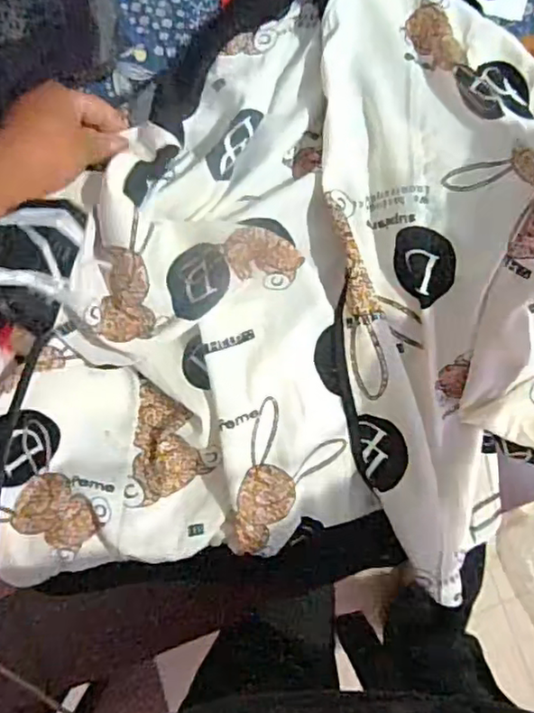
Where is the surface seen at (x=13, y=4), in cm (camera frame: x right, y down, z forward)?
(-14.1, -19.7, 34.5)

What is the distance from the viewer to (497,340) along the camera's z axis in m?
0.455

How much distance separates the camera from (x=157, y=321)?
1.478ft

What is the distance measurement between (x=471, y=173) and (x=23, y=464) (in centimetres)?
39.3

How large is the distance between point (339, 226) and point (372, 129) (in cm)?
8.9

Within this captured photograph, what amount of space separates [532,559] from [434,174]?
3.278 ft

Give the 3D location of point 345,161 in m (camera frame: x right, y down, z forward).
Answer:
(0.063, -0.154, 0.472)

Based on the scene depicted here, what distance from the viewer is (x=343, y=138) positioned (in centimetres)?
47.2

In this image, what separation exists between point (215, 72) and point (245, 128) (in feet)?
0.205

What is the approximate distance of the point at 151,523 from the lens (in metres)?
0.476

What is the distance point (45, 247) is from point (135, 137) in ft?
0.571

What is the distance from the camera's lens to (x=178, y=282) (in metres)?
0.452

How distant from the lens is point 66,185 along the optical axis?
0.421 m

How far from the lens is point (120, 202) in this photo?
16.18 inches

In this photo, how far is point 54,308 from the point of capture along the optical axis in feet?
1.061

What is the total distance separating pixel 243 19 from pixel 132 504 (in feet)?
1.300

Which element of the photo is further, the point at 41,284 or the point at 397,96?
the point at 397,96

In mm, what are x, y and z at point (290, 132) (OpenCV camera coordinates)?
(20, -182, 489)

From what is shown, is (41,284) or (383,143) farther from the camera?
(383,143)

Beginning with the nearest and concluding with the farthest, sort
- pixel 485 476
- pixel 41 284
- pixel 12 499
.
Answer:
pixel 41 284 < pixel 12 499 < pixel 485 476

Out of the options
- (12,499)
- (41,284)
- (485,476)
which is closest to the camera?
(41,284)

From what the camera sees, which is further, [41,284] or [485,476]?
[485,476]

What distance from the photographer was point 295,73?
498 millimetres
